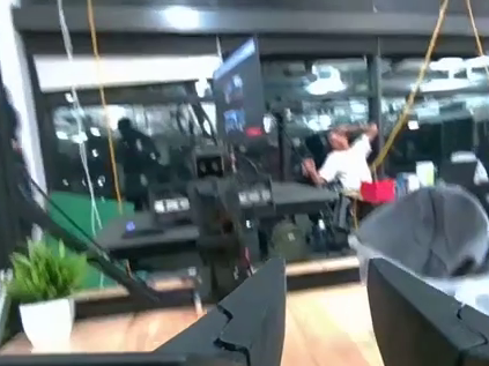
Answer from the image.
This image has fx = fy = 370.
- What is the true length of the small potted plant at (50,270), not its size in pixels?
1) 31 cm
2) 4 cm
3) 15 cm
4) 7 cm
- 3
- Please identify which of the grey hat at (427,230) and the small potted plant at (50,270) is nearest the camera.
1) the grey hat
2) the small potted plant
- 1
